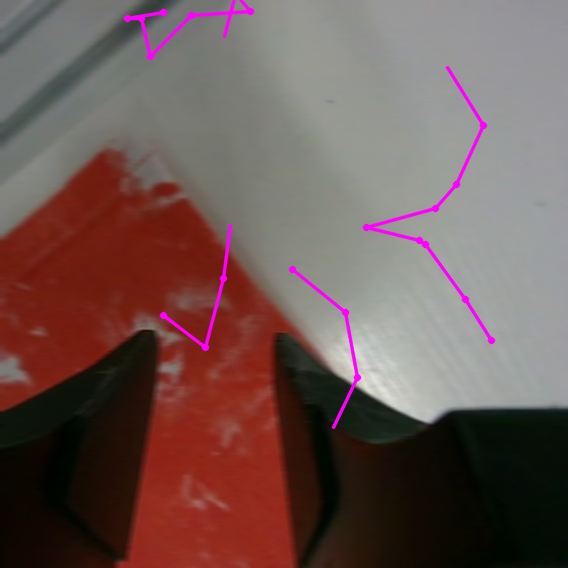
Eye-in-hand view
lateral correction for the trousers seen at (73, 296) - left by 5.9 cm
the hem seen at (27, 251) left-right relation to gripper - left
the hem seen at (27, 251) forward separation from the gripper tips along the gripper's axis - 5.4 cm
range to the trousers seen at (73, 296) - 19.9 cm
